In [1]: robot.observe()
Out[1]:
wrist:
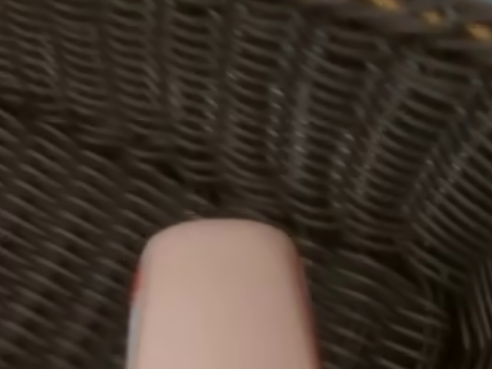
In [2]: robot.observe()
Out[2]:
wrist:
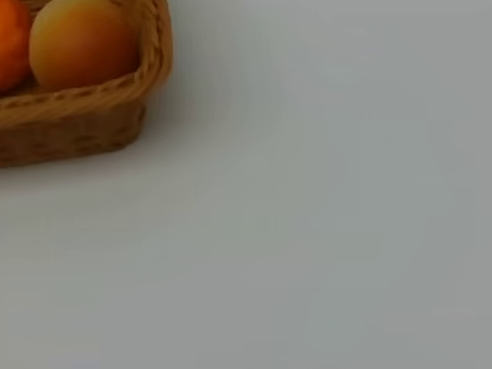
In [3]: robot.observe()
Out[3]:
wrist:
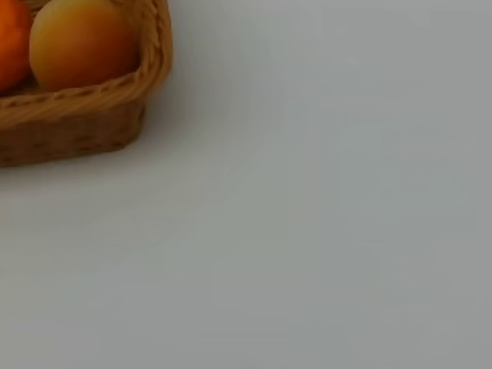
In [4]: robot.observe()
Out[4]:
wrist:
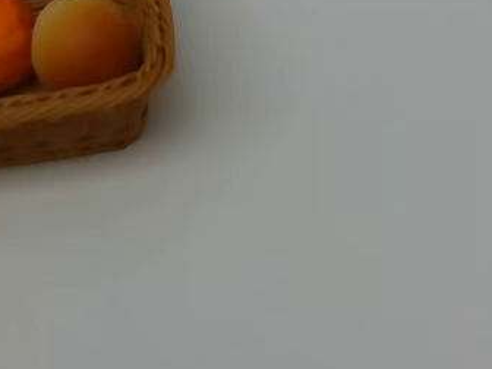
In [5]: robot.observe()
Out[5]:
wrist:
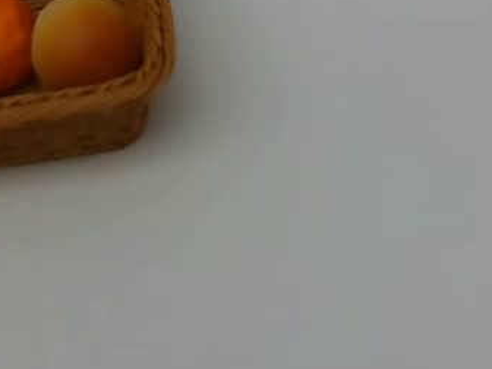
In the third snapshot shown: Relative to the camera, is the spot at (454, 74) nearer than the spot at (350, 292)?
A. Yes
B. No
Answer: B. No
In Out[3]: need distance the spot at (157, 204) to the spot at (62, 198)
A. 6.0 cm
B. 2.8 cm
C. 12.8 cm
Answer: A. 6.0 cm
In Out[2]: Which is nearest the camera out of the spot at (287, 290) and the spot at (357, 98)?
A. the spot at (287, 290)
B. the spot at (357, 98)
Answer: A. the spot at (287, 290)
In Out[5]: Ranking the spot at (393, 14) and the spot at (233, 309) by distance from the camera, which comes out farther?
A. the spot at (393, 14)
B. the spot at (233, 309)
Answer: A. the spot at (393, 14)
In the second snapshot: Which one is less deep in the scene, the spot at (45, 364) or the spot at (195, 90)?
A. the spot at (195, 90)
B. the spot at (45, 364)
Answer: B. the spot at (45, 364)
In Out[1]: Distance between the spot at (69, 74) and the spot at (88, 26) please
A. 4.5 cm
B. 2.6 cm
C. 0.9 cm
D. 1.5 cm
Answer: B. 2.6 cm
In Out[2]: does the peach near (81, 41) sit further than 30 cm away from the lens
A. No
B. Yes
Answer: B. Yes
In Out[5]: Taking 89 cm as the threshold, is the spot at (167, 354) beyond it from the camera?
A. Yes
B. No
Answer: B. No
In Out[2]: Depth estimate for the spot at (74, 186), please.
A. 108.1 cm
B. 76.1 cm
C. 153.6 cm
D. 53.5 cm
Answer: D. 53.5 cm
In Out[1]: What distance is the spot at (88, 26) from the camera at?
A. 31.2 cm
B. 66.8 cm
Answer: A. 31.2 cm
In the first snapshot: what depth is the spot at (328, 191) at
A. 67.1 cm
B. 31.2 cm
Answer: B. 31.2 cm
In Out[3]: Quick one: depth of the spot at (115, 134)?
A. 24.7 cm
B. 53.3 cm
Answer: B. 53.3 cm
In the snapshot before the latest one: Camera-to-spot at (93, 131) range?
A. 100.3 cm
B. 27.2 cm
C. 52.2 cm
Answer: C. 52.2 cm
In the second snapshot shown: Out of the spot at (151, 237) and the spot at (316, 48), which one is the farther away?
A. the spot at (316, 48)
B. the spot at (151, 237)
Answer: A. the spot at (316, 48)
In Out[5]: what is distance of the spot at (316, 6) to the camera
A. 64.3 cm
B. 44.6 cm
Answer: A. 64.3 cm
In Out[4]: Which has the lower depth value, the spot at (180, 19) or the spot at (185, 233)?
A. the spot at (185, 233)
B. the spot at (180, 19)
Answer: A. the spot at (185, 233)
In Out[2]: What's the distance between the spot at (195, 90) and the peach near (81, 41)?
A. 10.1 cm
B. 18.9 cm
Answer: A. 10.1 cm
